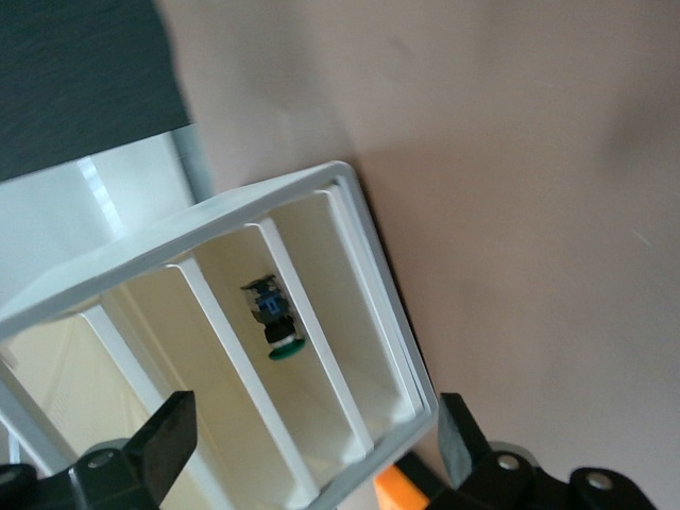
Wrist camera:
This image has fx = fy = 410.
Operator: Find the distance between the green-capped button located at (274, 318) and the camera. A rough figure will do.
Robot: 15 in
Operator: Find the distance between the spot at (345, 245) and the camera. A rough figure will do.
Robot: 15 in
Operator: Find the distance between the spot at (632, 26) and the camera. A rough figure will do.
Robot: 6 in
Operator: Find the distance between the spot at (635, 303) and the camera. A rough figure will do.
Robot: 8 in
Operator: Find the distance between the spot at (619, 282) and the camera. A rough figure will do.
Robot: 8 in
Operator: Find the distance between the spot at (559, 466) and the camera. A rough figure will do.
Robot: 12 in
